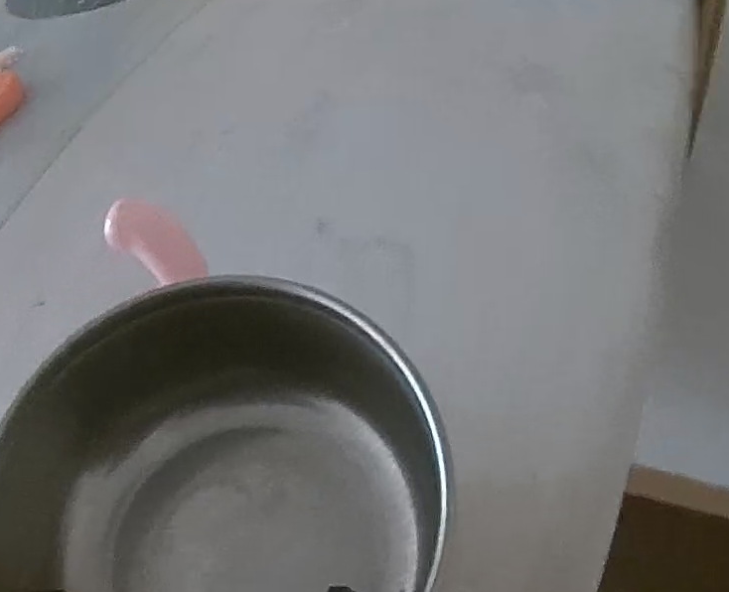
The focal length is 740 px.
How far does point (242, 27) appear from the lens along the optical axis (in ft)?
1.466

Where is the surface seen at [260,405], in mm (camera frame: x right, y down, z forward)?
(-27, 28, 191)

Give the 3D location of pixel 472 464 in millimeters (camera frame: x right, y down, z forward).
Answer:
(35, 54, 234)

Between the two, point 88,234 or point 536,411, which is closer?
point 536,411

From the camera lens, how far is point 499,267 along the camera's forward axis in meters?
0.288

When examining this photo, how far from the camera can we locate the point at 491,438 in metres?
0.239

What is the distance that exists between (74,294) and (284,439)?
6.60 inches

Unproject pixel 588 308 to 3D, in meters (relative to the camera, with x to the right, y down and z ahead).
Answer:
(0.084, 0.003, 0.270)

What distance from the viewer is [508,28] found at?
0.408 meters

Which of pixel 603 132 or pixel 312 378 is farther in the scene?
pixel 603 132

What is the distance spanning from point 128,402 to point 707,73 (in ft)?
1.547

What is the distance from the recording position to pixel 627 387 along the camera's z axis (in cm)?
24.6

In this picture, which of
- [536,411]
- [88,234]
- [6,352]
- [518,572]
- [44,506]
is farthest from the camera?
[88,234]

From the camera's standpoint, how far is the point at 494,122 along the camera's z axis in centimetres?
35.0

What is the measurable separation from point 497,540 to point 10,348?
0.219m

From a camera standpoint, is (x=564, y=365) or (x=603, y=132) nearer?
(x=564, y=365)

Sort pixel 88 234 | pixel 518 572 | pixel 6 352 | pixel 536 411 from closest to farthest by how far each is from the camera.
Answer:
pixel 518 572, pixel 536 411, pixel 6 352, pixel 88 234

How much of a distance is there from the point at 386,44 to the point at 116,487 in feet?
1.005

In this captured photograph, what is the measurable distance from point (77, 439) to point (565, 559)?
14.6 cm

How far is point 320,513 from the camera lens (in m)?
0.179

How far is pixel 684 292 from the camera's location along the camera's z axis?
66.1 centimetres

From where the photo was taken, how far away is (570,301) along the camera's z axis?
27.3 centimetres
